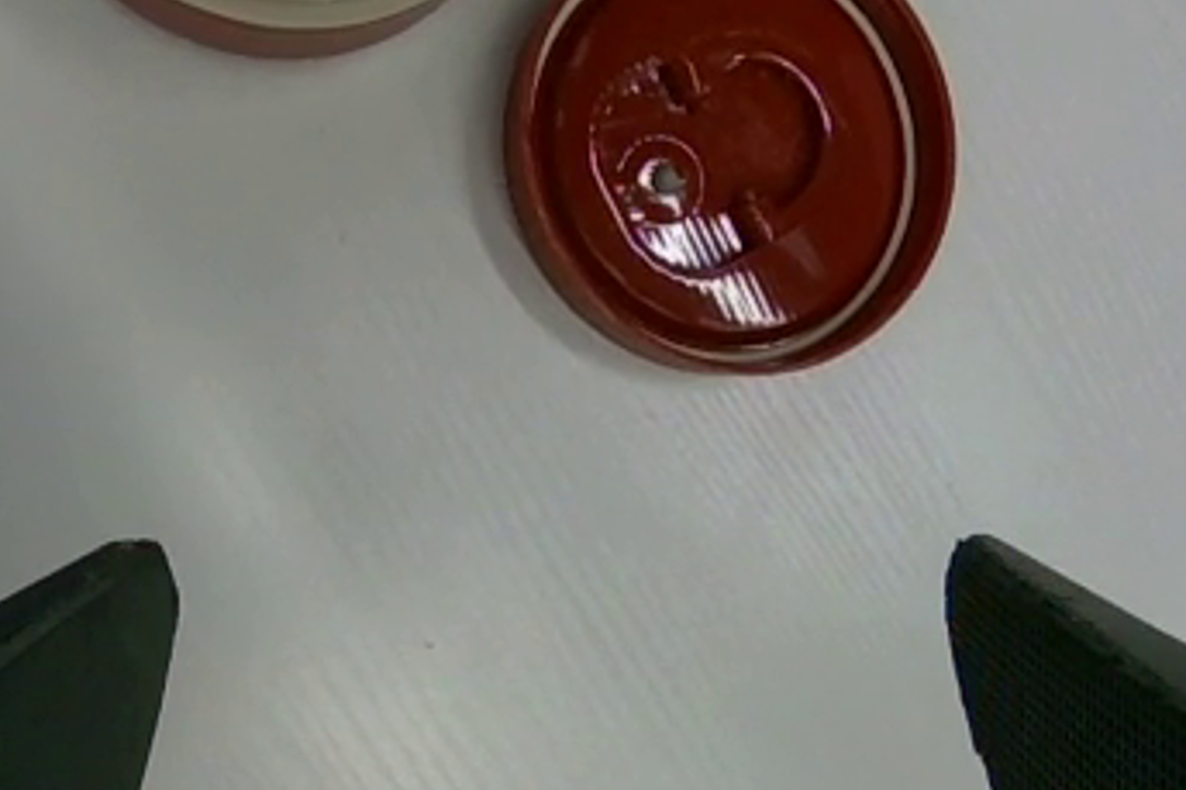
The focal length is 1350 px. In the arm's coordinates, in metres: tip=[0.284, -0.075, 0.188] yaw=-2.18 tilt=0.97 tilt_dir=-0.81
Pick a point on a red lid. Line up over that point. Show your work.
Red lid: at (732, 143)
Going straight down, the gripper lands at: (350, 534)
Error right in the image ≈ 0.095 m
Error up in the image ≈ 0.098 m
Image right, in the arm's axes = (cos(yaw), sin(yaw)) = (cos(-2.18), sin(-2.18)) = (-0.572, -0.820)
Image up, in the arm's axes = (-sin(yaw), cos(yaw)) = (0.820, -0.572)
Move = error right · image right + error up · image up = 0.095 · (-0.572, -0.820) + 0.098 · (0.820, -0.572) = (0.026, -0.134) m
Goal = tip + move = (0.284, -0.075) + (0.026, -0.134) = (0.310, -0.209) m
Distance to move = √(0.026² + (-0.134)²) = 0.136 m
Already lined up (within 0.02 m)? 0.136 ≥ 0.02, so no
